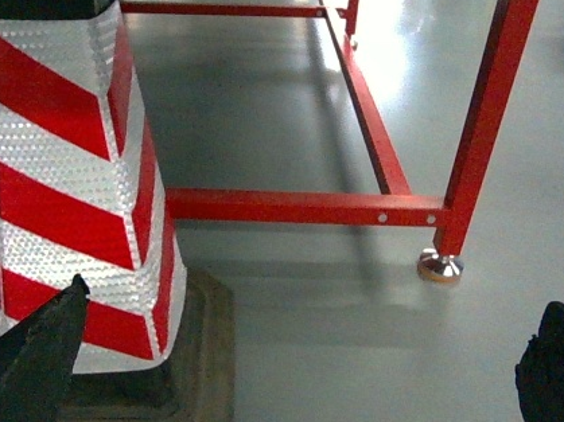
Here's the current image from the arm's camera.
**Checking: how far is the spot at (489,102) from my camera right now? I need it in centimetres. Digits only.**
78.8

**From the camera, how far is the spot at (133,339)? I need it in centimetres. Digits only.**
63.4

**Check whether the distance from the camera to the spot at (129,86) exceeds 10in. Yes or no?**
Yes

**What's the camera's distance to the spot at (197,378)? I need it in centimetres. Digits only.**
74.0

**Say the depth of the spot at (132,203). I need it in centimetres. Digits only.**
56.6

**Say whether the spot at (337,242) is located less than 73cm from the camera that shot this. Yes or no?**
No

